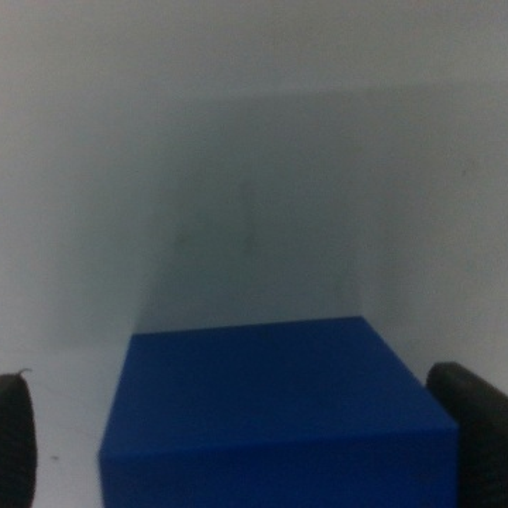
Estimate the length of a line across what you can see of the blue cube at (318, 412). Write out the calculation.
Real size ≈ 5.5 cm
Endpoints: (112, 412), (445, 412)
Apparent size = 445 - 112 = 333 px
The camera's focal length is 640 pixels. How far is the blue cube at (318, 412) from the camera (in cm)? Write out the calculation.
Depth = focal length × real size / apparent size = 640 × 5.5 / 333 = 10.6 cm
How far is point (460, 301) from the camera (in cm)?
14.4
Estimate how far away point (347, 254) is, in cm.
14.1
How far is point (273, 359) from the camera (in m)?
0.13
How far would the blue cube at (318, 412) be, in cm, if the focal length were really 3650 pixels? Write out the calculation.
Depth = focal length × real size / apparent size = 3650 × 5.5 / 333 = 60.3 cm
